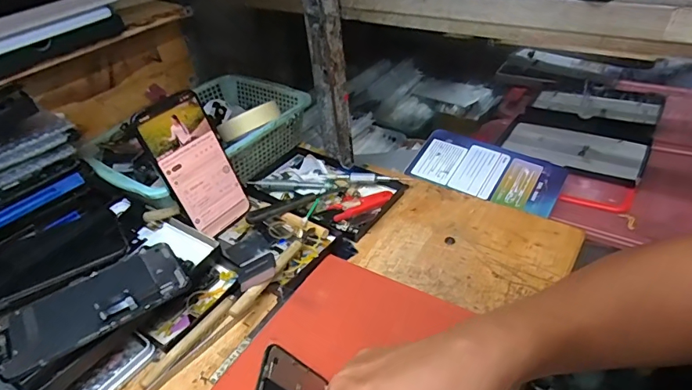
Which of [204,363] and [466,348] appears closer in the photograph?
[466,348]

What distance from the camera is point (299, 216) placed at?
19.99 inches

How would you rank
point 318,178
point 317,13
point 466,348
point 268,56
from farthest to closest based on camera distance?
1. point 268,56
2. point 318,178
3. point 317,13
4. point 466,348

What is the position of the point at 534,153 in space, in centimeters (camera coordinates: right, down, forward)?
(26.5, -5.9, 62.5)

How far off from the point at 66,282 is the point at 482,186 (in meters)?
0.453

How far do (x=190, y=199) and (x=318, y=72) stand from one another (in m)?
0.203

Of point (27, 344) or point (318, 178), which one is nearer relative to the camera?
point (27, 344)

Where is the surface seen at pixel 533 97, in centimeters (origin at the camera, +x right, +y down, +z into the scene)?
(32.4, -16.8, 76.5)

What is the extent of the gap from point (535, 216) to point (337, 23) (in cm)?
30.6

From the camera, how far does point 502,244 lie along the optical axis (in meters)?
0.467

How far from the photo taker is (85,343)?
345 millimetres

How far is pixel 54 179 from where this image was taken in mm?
471

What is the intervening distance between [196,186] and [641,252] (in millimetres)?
419

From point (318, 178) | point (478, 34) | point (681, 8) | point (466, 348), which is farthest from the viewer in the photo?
point (318, 178)

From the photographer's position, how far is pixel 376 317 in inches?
16.15

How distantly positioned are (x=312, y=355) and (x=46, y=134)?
344mm

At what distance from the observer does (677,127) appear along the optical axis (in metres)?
0.615

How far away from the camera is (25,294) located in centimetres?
37.8

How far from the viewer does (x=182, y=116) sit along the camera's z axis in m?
0.464

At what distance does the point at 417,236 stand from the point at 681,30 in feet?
0.945

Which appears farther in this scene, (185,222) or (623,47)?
(185,222)

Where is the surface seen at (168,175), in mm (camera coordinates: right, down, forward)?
(-185, -21, 461)

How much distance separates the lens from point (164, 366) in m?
0.384
